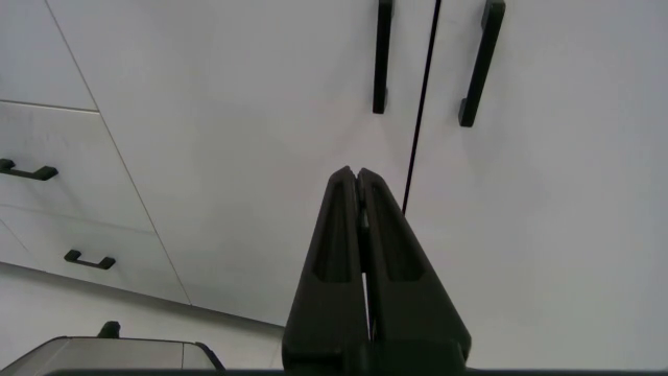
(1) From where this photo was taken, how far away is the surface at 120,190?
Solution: 0.520 metres
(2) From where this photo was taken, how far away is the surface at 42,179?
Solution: 0.514 metres
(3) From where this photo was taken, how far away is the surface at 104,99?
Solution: 0.415 metres
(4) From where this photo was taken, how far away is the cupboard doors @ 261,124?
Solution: 0.393 metres
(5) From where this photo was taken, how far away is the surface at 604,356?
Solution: 0.514 metres
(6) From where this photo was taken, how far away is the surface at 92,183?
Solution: 0.524 metres
